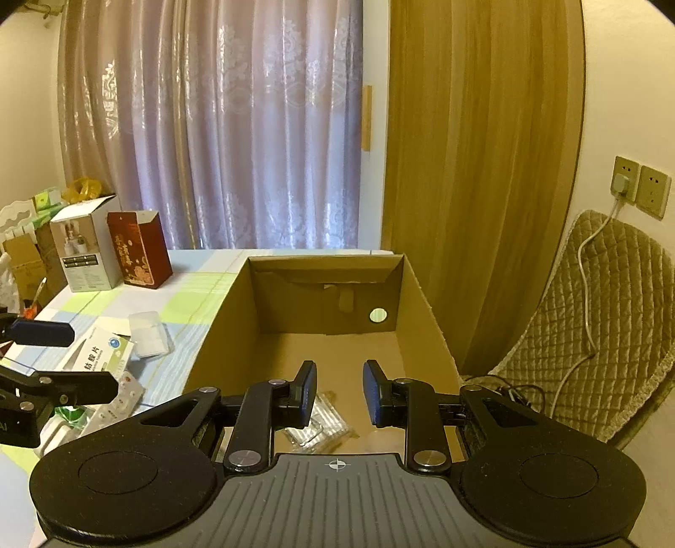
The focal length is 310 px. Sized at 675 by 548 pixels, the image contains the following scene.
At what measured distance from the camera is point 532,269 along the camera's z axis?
751 millimetres

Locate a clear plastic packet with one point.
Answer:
(320, 426)

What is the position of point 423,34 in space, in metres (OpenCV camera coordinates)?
(0.176, -0.525, 0.465)

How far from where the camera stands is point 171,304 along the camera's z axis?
53.6 centimetres

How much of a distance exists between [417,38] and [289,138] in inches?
38.21

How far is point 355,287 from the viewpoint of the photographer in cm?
43.2

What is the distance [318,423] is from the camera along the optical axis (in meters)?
0.33

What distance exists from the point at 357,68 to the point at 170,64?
905mm

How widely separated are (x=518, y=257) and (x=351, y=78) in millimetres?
1053

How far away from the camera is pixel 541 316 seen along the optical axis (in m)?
0.68

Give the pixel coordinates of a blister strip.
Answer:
(120,398)

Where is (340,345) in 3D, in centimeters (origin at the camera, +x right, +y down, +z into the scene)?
(0.4, 7.6, 45.5)

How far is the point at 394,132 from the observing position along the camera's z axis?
58.7 centimetres

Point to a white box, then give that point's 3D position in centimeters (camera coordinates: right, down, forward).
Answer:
(86,249), at (-53.1, -9.2, 51.0)

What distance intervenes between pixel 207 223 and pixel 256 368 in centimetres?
133.6

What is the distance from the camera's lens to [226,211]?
1.51m

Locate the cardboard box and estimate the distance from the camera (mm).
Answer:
(426, 312), 312 mm

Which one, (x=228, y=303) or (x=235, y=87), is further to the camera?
(x=235, y=87)

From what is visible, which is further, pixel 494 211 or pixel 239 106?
pixel 239 106

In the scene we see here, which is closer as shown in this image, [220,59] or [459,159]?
[459,159]

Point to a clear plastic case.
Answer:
(147, 332)

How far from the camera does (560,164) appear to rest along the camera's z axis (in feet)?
1.94

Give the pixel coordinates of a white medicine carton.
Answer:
(103, 356)
